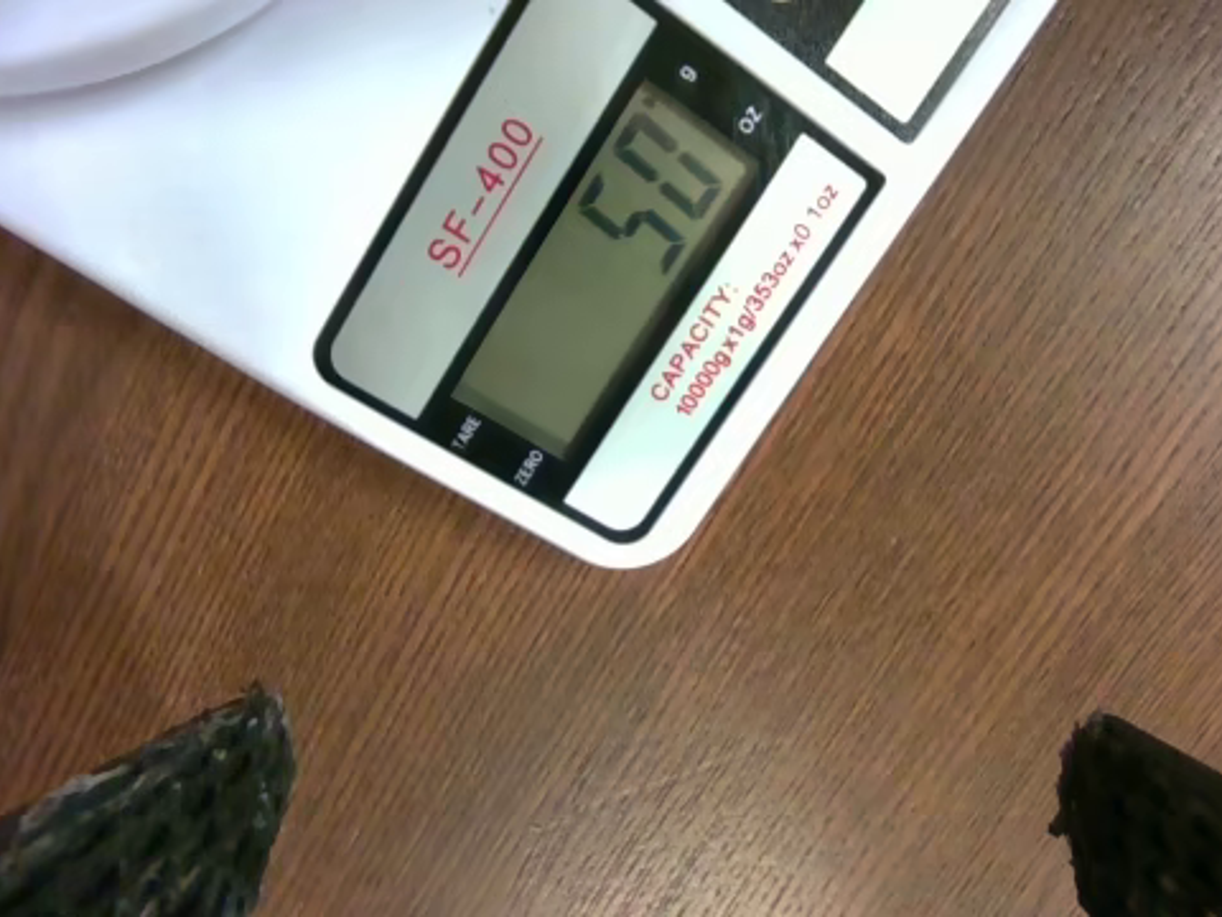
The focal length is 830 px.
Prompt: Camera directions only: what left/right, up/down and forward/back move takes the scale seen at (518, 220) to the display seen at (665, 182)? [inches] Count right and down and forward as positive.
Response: 0.8, -0.2, 0.1

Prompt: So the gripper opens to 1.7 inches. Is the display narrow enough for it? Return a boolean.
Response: True

